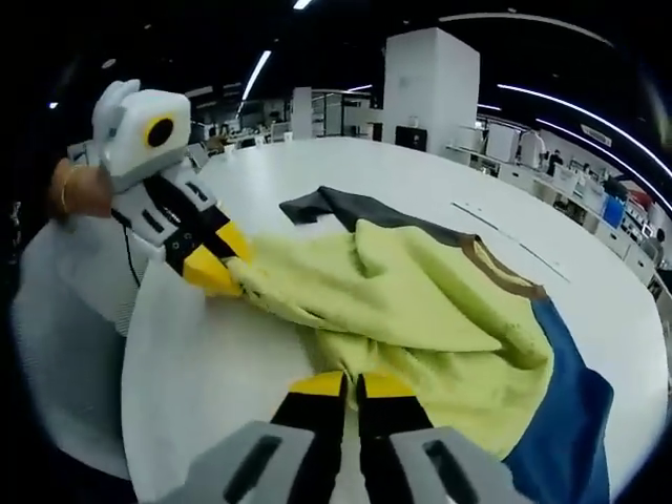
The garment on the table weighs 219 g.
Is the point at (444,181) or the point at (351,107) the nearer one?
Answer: The point at (444,181).
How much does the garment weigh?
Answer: 219 g
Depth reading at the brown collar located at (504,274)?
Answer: 22.3 cm.
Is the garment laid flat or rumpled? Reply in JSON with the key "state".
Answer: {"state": "rumpled"}
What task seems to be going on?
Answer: Grippers are being used to handle a garment on a table, perhaps to fold or straighten it.
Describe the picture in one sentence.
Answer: In a fisheye view of an office-like room, two grippers with yellow tips are at a yellow-green, blue and grey garment lying on a white table.
